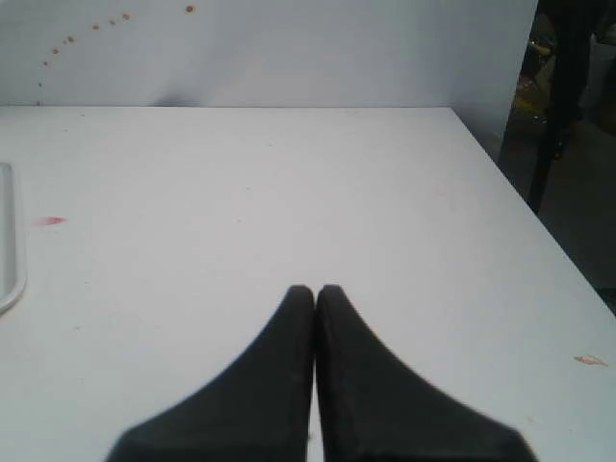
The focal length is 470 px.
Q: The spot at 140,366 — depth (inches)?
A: 12.6
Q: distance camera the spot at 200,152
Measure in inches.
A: 23.0
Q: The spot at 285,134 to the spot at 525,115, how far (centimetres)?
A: 215.1
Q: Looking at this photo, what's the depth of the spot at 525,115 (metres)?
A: 2.422
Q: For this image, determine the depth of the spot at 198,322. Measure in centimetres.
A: 35.3
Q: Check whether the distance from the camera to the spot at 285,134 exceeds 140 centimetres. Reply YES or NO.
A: NO
